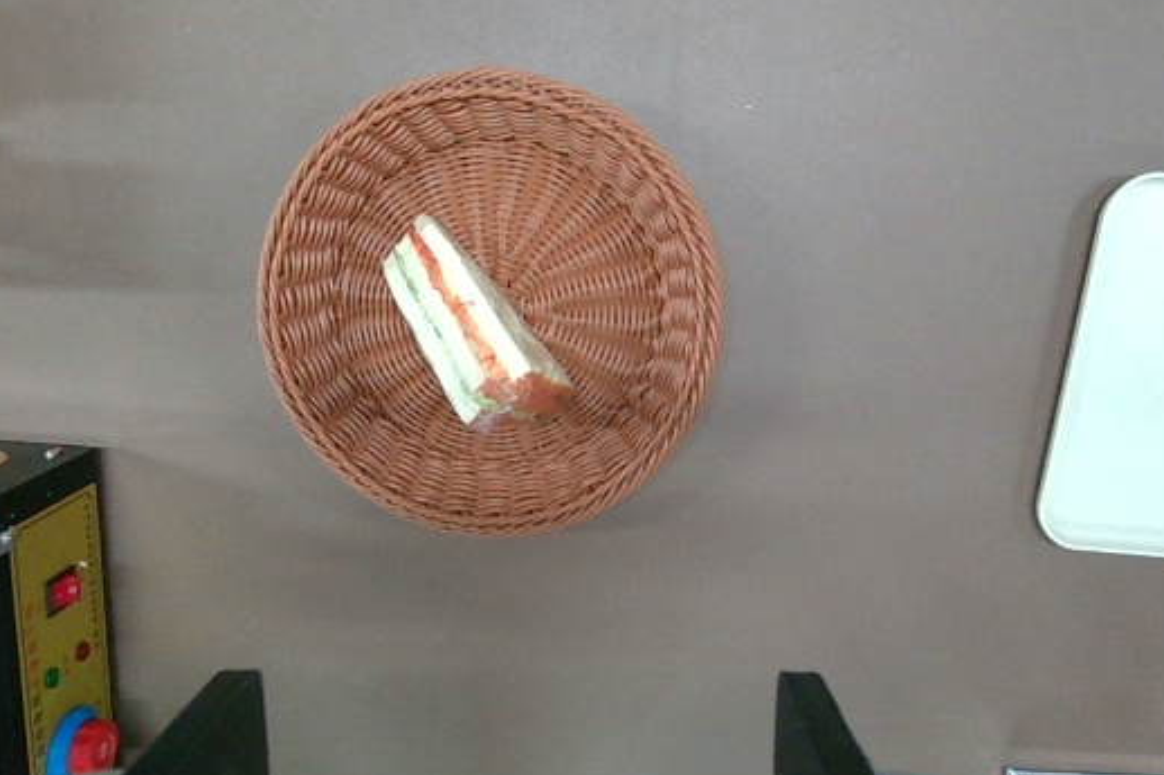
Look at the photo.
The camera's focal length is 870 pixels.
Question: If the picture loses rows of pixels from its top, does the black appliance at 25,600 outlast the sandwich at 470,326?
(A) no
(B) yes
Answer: (B)

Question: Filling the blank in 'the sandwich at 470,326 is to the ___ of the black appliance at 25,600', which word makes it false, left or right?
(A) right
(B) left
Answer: (B)

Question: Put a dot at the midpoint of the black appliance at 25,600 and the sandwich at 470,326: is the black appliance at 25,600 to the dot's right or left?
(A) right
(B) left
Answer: (B)

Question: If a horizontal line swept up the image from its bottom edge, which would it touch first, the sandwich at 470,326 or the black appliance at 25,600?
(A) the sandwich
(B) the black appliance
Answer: (B)

